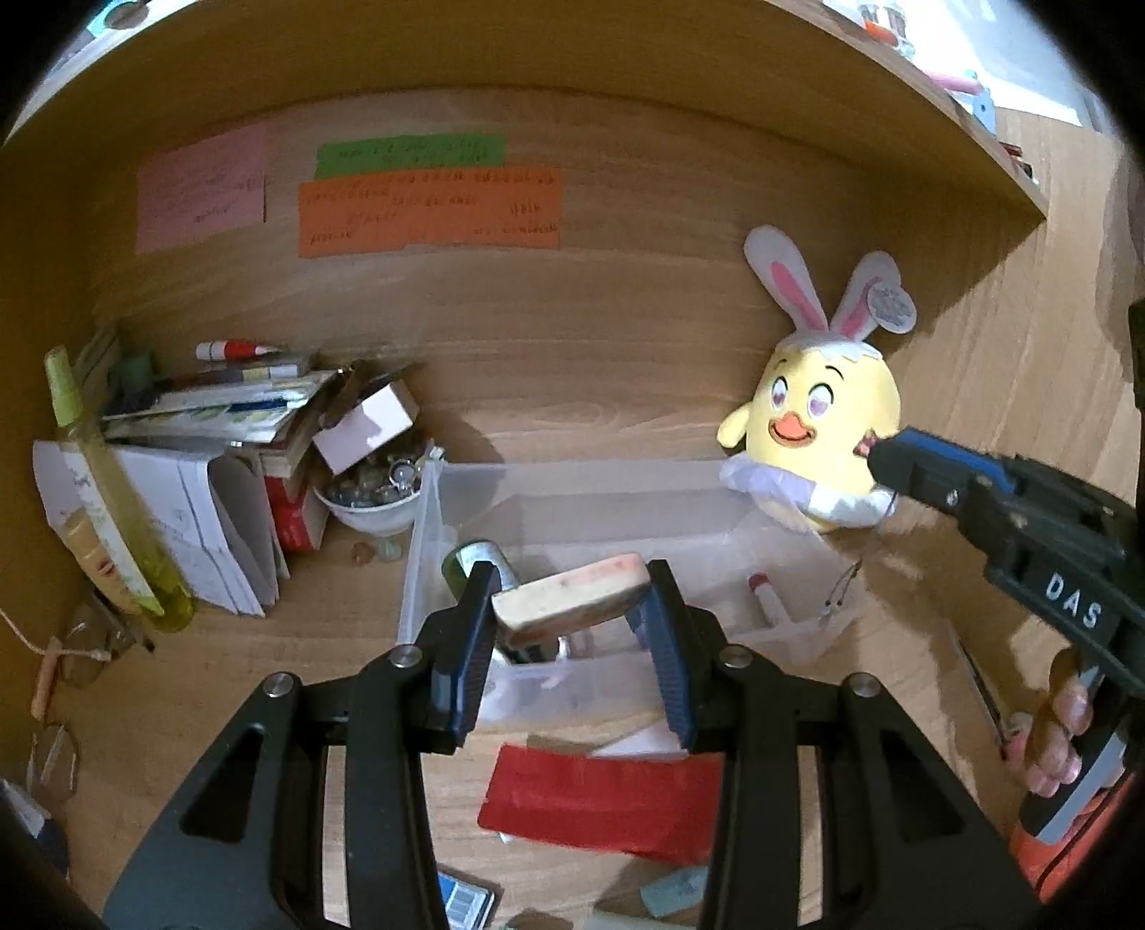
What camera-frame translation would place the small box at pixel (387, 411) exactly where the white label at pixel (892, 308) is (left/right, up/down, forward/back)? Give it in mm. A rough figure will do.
Right 422 millimetres / up 105 millimetres / forward 18 millimetres

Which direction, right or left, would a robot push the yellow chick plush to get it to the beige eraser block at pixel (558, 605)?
Left

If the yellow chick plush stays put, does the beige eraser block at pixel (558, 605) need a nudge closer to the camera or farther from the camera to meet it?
Farther

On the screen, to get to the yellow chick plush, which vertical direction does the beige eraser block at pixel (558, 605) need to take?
Up

